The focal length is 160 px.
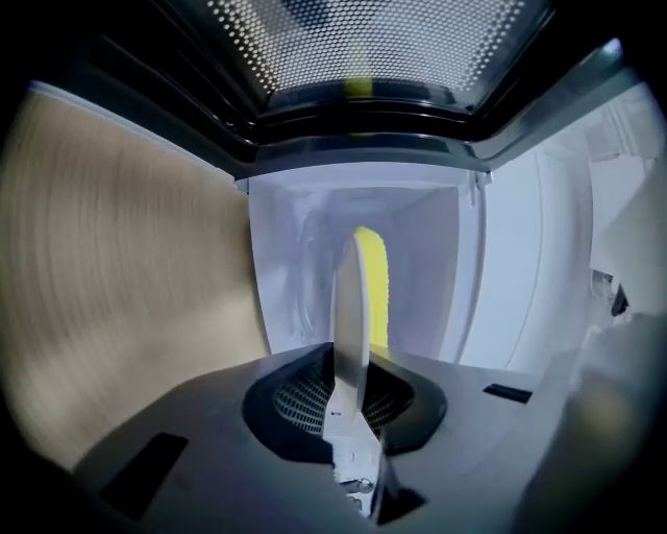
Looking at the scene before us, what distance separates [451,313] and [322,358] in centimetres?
14.0

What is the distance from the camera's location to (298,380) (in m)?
0.07

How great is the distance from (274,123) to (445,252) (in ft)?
0.61

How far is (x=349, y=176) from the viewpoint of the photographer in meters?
0.12

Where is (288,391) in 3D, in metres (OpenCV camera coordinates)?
(-0.023, 0.061, 0.062)

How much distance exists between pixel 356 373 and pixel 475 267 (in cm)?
14.0

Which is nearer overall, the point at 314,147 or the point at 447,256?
the point at 314,147

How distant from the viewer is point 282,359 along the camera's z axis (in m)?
0.08

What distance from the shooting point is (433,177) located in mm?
108

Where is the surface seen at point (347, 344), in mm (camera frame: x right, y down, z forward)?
(7, 49, 90)

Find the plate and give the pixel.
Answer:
(349, 308)

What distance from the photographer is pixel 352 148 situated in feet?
0.28

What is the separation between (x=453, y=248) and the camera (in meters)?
0.14

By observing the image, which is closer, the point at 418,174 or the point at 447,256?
the point at 418,174

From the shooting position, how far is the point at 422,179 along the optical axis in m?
0.11

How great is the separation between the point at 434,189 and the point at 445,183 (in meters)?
0.02

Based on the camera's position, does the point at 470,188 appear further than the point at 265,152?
Yes

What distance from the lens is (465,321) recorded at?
132 millimetres

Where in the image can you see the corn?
(374,285)
